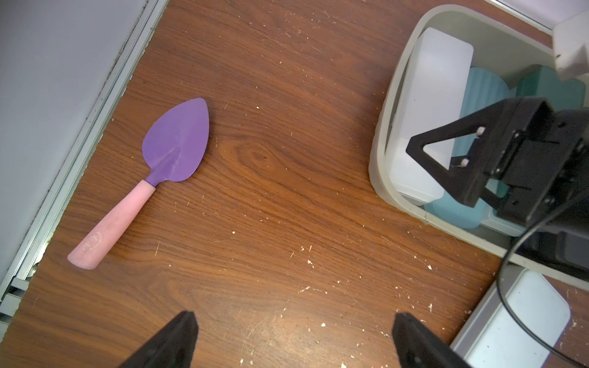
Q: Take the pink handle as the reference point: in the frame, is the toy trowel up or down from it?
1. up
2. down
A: 1
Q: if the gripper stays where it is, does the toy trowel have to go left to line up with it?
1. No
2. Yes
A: 1
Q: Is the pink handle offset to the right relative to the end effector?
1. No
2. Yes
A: 1
